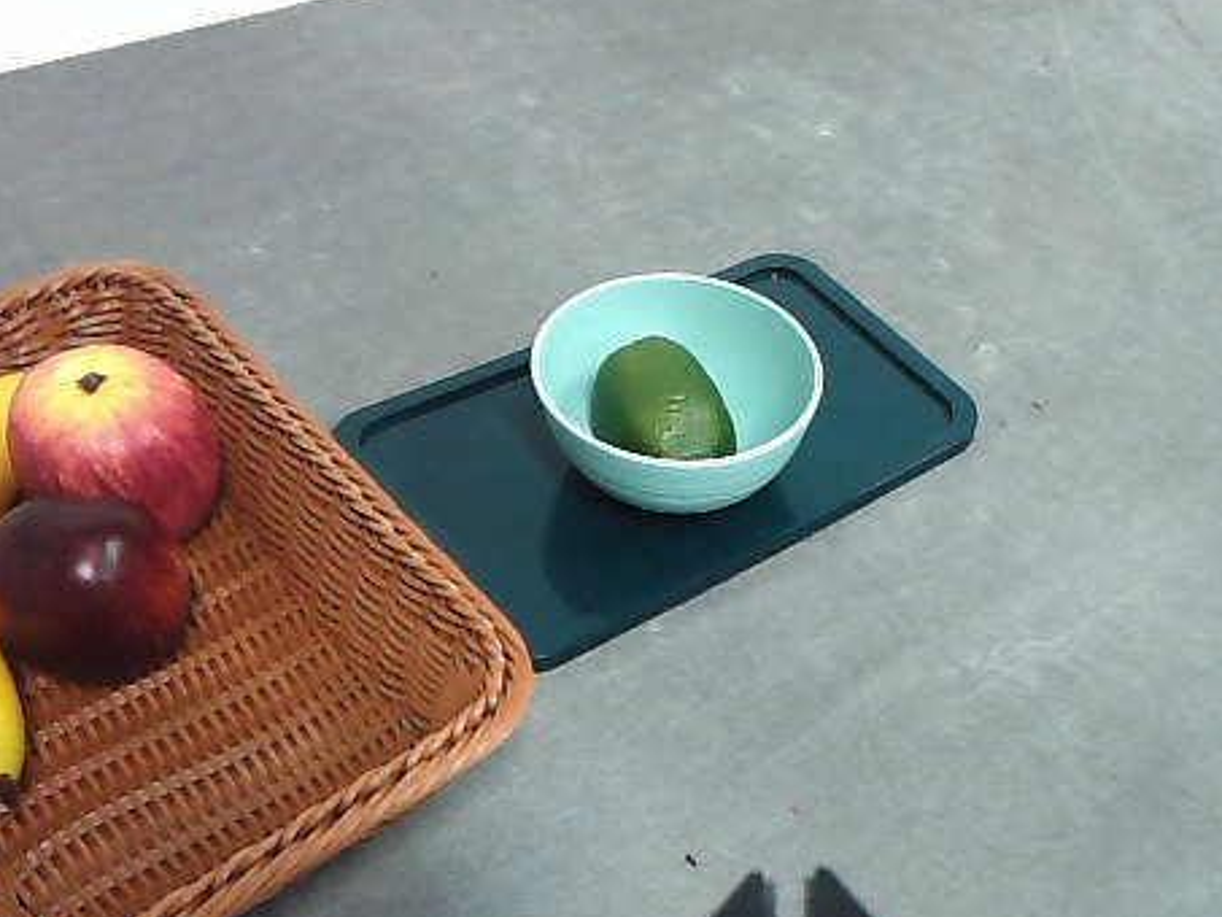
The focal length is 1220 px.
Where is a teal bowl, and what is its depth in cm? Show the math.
Location: (751, 343)
Edge pixels: (538, 392), (821, 392)
Apparent size = 821 - 538 = 283 px
Physical size ≈ 11.9 cm
Depth = focal length * physical size / apparent size = 1220 * 11.9 / 283 = 51.3 cm
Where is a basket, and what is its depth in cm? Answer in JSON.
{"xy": [349, 672], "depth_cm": 45.5}
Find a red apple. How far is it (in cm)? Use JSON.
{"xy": [109, 422], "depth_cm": 43.2}
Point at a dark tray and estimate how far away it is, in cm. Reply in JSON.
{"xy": [575, 565], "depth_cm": 50.9}
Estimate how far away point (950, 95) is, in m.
0.78
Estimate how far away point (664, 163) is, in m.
0.70
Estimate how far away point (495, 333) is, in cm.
60.0
